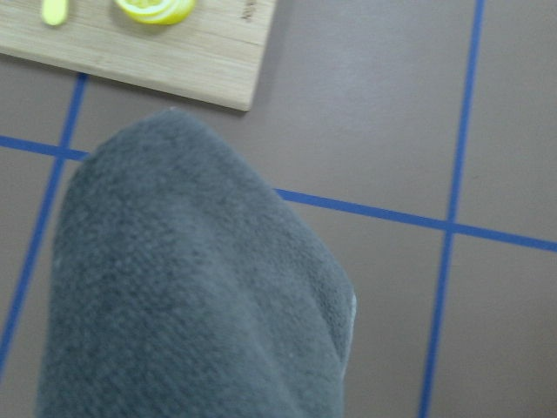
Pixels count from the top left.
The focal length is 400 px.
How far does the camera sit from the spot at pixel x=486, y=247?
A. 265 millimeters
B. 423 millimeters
B. 423 millimeters
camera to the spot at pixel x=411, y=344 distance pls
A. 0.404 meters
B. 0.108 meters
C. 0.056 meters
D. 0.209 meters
A. 0.404 meters
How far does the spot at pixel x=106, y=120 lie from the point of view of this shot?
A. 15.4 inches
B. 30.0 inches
A. 15.4 inches
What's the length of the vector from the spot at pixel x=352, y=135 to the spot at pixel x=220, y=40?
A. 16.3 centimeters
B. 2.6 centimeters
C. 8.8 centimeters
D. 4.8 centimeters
A. 16.3 centimeters
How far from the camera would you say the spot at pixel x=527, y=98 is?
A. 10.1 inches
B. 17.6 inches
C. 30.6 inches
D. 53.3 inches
B. 17.6 inches
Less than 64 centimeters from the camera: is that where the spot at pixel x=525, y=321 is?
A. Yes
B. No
A. Yes
